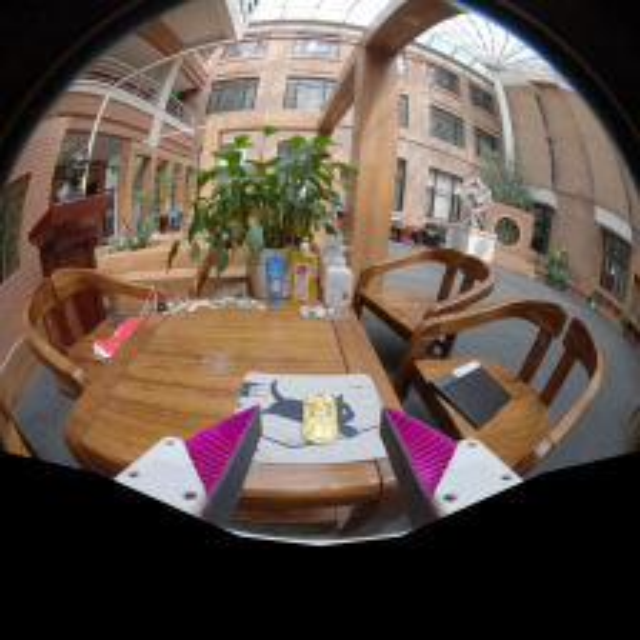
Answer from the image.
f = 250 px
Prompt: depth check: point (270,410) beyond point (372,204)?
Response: No.

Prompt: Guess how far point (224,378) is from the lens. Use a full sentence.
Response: Measured from the camera, point (224,378) is 46.9 centimeters away.

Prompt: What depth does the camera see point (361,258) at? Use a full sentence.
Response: Relative to the camera, point (361,258) sits at a depth of 188.6 centimeters.

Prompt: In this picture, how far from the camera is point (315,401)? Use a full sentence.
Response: The photo places point (315,401) at a depth of 41.0 centimeters.

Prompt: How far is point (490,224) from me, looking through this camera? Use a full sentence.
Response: The range from the camera to point (490,224) is 638.5 centimeters.

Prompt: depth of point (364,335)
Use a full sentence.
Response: Along the camera's viewing axis, point (364,335) is 67.0 centimeters out.

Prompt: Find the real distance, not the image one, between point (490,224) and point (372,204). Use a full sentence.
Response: The segment joining point (490,224) and point (372,204) has a length of 737.8 centimeters.

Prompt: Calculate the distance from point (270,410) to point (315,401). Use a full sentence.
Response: The estimated distance from point (315,401) to point (270,410) is 8.1 centimeters.

